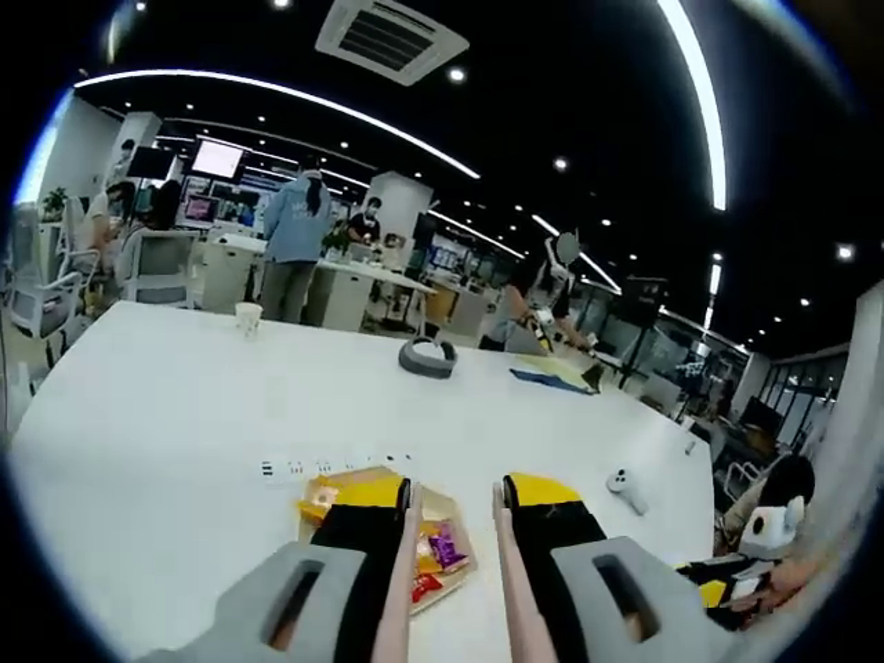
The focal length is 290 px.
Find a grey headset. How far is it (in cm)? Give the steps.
Pixel: (431, 366)
Endpoints: (399, 351), (454, 363)
Span in the image = √((454 − 399)² + (363 − 351)²) = 56 px
Actual span ≈ 16.2 cm
Depth = focal length × actual span / span in the image = 290 × 16.2 / 56 = 83.9 cm
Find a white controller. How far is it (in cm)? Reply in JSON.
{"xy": [622, 482], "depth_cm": 50.8}
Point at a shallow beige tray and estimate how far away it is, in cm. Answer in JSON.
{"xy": [439, 507], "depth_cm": 34.1}
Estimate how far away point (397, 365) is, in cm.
82.0
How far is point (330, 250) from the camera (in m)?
2.725
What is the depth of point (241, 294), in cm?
194.8
